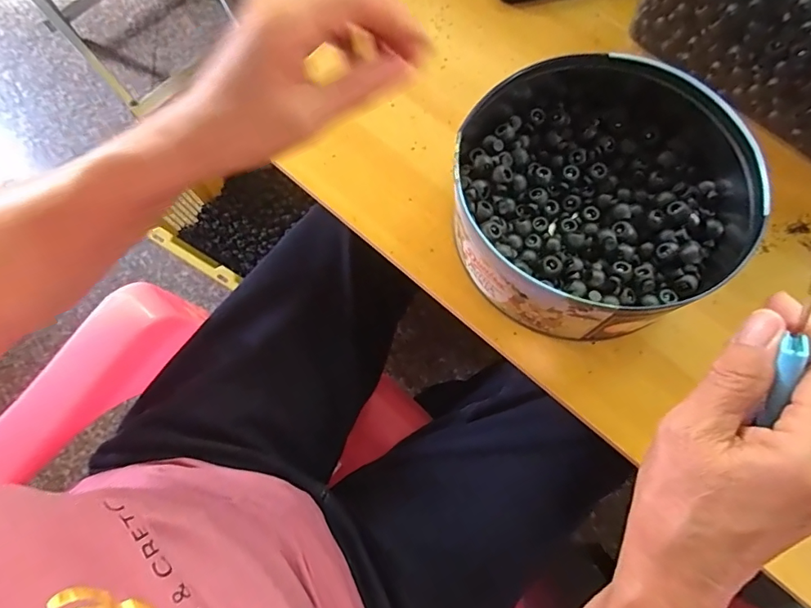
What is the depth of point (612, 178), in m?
0.303
